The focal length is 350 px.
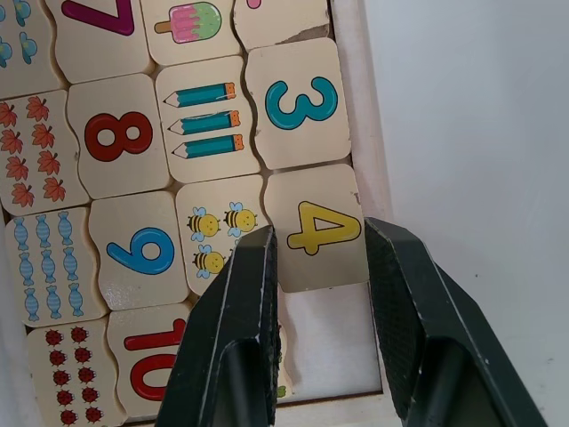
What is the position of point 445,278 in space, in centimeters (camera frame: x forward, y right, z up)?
(6.9, 3.3, -1.3)

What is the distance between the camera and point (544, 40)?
10.1cm

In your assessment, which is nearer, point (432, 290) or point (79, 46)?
point (432, 290)

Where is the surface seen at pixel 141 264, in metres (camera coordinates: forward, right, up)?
(0.109, -0.045, -0.016)

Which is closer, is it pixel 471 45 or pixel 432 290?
pixel 432 290

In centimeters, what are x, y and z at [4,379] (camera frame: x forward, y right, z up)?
(11.9, -9.8, -5.7)

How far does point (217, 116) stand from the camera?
104 millimetres

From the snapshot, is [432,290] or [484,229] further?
[484,229]

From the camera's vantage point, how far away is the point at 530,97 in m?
0.103

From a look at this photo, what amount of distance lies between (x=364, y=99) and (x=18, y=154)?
0.109m

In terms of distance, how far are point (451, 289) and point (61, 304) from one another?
4.52 inches

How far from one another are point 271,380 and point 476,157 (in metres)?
0.088

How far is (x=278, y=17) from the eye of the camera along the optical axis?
0.330 ft

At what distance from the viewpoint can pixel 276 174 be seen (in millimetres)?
105

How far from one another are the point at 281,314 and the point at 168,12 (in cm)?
9.9

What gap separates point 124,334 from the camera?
11.2cm

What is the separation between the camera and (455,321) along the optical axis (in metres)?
0.061

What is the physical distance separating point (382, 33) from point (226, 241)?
0.258 ft

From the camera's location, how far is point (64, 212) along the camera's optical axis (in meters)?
0.108

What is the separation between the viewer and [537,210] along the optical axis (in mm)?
106

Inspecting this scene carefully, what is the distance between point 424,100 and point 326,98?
30mm
